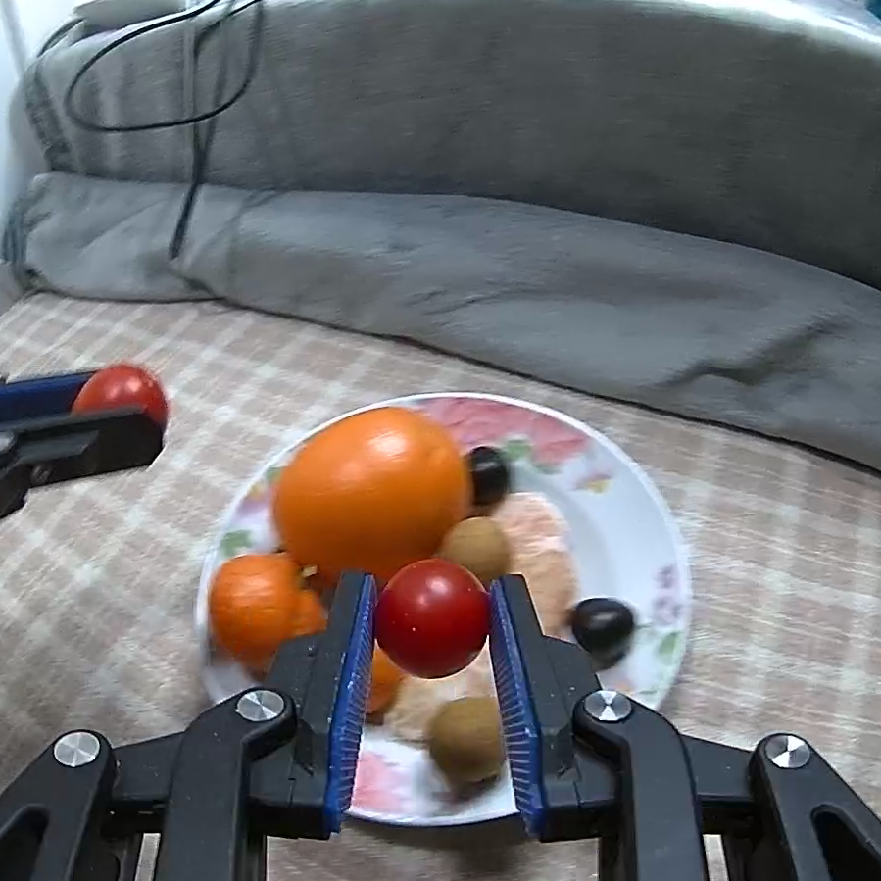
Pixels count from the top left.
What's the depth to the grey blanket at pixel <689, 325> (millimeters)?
275 mm

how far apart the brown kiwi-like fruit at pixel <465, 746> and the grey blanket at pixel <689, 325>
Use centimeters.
22.1 cm

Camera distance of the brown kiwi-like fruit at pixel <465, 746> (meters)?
0.153 m

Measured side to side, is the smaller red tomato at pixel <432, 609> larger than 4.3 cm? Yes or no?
no

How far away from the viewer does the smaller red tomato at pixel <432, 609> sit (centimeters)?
11.2 cm

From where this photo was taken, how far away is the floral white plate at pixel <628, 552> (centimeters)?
21.7 cm

